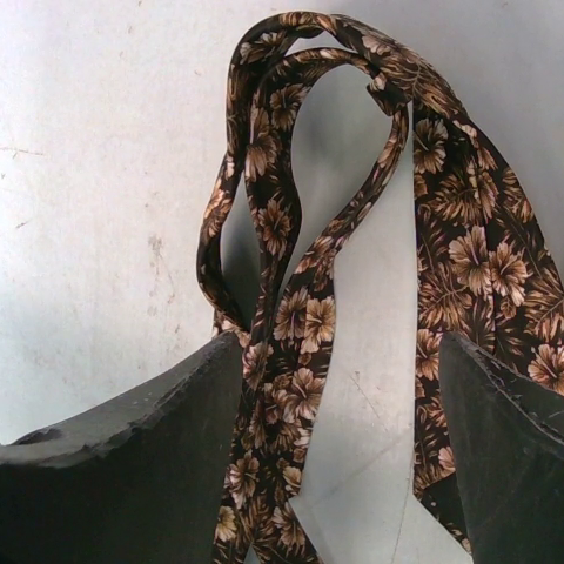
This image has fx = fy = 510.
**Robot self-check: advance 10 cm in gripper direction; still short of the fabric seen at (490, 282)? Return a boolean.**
false

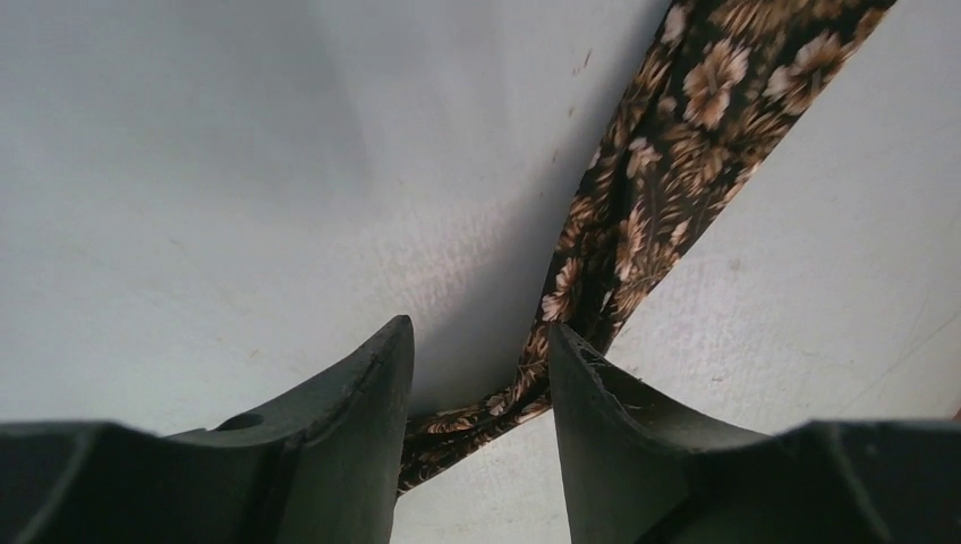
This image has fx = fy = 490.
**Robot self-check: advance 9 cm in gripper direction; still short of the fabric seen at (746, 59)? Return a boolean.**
false

